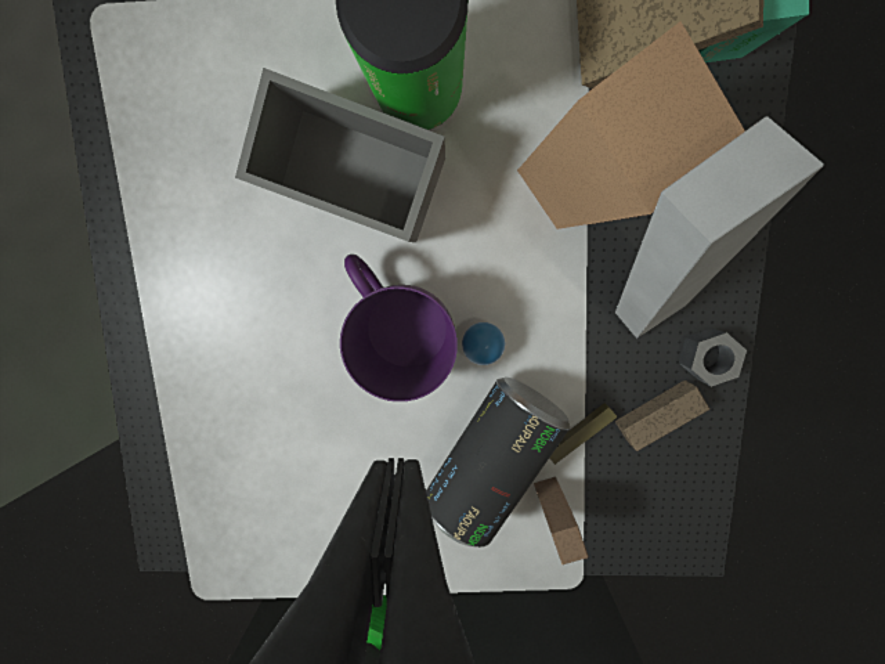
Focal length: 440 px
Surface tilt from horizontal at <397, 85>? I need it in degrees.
90°
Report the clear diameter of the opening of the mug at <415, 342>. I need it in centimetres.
7.9 centimetres
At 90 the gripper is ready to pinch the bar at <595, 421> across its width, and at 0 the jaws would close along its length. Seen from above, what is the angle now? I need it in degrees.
40°
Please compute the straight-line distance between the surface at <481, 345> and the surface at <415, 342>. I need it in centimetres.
6.2 centimetres
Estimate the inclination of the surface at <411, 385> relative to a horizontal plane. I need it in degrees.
85°
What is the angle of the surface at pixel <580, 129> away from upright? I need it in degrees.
0°
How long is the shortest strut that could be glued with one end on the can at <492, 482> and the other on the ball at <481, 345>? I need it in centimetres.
1.3 centimetres
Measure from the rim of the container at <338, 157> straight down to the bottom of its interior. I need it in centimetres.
6.3 centimetres
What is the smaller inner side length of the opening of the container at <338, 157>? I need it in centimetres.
5.7 centimetres
